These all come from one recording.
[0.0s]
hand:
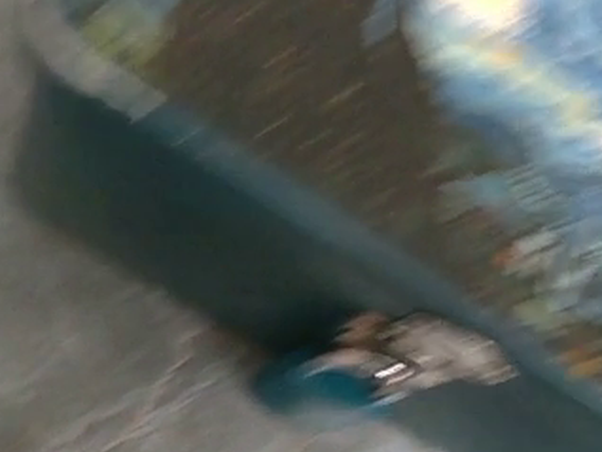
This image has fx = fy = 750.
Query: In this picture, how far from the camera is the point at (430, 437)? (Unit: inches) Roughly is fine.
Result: The range from the camera to the point at (430, 437) is 8 inches.
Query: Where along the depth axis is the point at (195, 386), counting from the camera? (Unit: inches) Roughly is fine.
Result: The camera is separated from the point at (195, 386) by 7 inches.
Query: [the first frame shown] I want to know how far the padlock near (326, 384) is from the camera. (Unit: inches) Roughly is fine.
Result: Seen from the camera, the padlock near (326, 384) lies at a depth of 6 inches.
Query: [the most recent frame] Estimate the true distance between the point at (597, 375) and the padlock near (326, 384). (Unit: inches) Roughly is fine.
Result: The segment joining the point at (597, 375) and the padlock near (326, 384) has a length of 2 inches.
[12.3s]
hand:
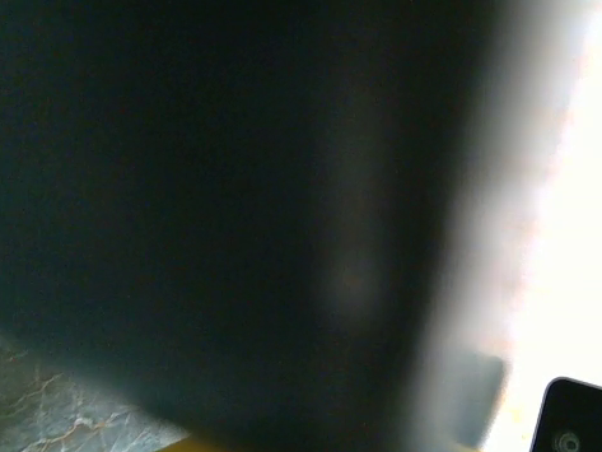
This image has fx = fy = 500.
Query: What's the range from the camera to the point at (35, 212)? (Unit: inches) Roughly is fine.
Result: The point at (35, 212) is at a depth of 3 inches.
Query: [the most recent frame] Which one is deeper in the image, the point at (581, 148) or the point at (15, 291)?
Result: Of the two, the point at (15, 291) and the point at (581, 148), the farther is the point at (581, 148).
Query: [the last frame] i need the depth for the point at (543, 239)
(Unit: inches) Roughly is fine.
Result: From the lens, the point at (543, 239) is about 23 inches away.
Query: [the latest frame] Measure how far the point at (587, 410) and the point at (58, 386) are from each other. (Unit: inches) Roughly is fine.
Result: distance from the point at (587, 410) to the point at (58, 386) is roughly 6 inches
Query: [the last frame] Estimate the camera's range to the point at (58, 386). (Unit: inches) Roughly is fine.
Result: From where the picture was taken, the point at (58, 386) is about 4 inches away.
